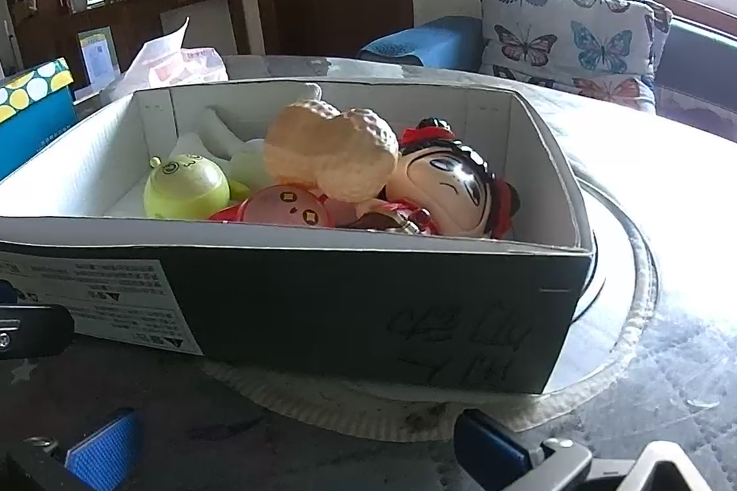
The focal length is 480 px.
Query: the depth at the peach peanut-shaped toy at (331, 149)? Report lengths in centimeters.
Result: 19.8 centimeters.
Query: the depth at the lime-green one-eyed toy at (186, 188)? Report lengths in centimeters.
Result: 24.5 centimeters.
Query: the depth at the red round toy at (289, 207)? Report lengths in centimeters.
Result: 20.5 centimeters.
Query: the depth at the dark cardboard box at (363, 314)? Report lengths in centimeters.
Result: 16.4 centimeters.
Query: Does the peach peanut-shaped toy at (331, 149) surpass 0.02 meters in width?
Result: Yes.
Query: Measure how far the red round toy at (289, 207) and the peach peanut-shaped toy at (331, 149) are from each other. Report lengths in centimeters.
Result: 3.1 centimeters.
